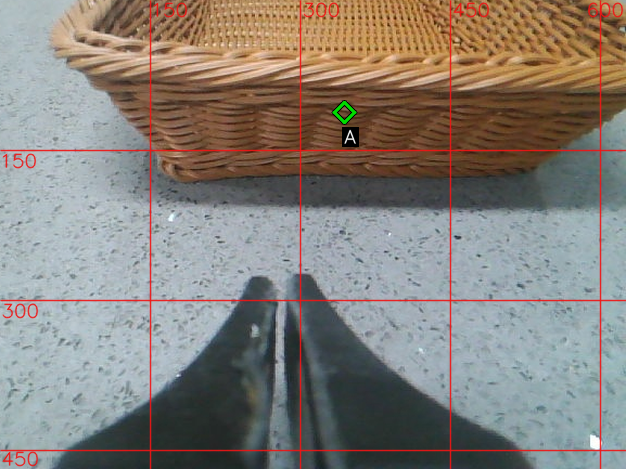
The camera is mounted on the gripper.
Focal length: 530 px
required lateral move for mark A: Right.
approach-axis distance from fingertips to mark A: 9 cm.
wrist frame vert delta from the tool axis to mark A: 3 cm up.
